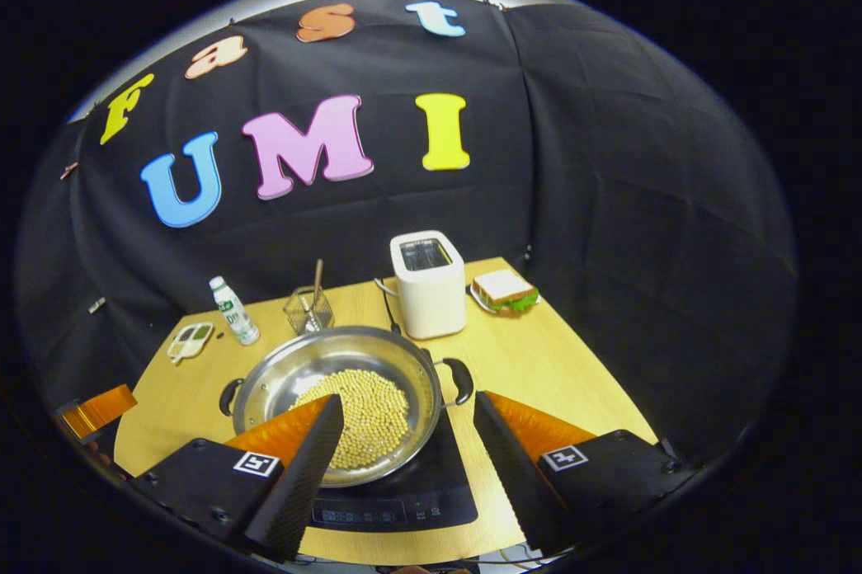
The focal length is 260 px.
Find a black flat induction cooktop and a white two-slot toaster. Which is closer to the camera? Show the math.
Black flat induction cooktop: at (420, 483), depth: about 22.4 cm
White two-slot toaster: at (428, 284), depth: about 44.0 cm
Depths: 22.4 < 44.0
Answer: black flat induction cooktop
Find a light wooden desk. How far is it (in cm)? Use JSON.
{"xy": [535, 368], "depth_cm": 38.7}
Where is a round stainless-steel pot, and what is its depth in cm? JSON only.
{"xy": [337, 376], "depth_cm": 38.8}
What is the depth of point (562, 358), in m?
0.39
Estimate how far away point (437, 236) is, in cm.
57.8
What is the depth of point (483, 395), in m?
0.13
